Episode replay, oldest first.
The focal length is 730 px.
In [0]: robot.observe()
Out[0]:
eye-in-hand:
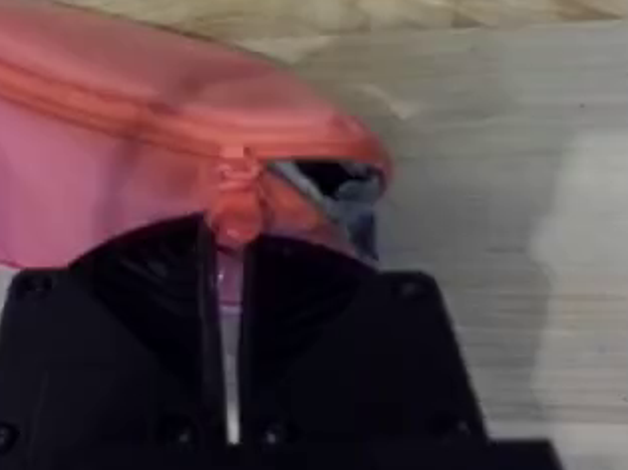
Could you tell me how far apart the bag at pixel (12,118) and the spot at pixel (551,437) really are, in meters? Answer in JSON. {"value_m": 0.211}
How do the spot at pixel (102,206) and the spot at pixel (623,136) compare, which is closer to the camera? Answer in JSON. {"value": "spot at pixel (102,206)"}
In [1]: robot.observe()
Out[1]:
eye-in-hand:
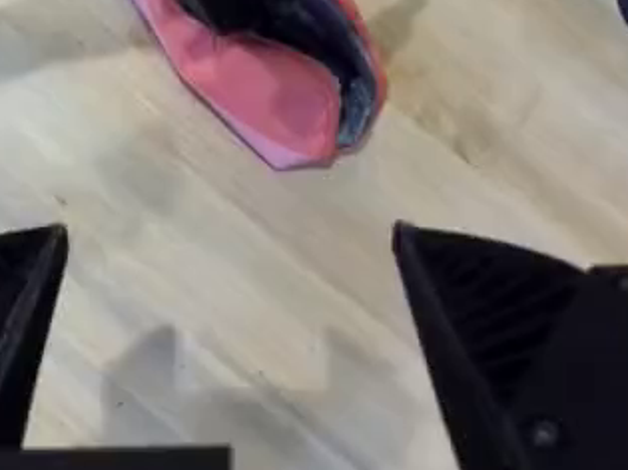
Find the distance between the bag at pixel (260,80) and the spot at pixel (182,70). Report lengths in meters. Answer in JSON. {"value_m": 0.066}
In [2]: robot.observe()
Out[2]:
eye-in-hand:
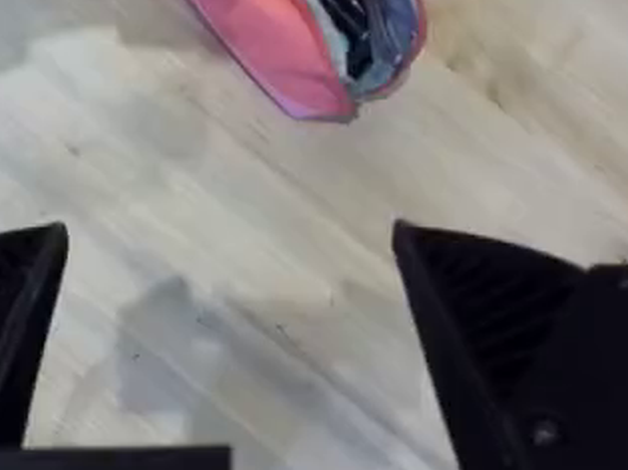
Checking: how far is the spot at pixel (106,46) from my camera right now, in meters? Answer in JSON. {"value_m": 0.481}
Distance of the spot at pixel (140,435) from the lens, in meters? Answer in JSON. {"value_m": 0.480}
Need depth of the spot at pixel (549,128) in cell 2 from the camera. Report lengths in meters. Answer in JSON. {"value_m": 0.536}
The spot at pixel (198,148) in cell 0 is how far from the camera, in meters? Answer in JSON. {"value_m": 0.196}
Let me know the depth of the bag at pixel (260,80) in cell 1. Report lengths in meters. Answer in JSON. {"value_m": 0.475}
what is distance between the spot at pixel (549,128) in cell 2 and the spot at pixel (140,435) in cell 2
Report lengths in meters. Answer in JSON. {"value_m": 0.352}
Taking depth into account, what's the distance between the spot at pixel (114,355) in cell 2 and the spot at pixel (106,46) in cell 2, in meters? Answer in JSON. {"value_m": 0.210}
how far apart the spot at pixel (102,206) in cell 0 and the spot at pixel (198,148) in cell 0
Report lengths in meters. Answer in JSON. {"value_m": 0.038}
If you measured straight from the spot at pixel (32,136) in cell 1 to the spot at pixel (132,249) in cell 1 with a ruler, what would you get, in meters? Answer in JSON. {"value_m": 0.109}
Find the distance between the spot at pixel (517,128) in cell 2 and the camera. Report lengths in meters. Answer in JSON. {"value_m": 0.532}
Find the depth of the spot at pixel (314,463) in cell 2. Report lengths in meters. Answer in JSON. {"value_m": 0.499}
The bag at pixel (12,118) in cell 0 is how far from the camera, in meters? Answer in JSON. {"value_m": 0.204}
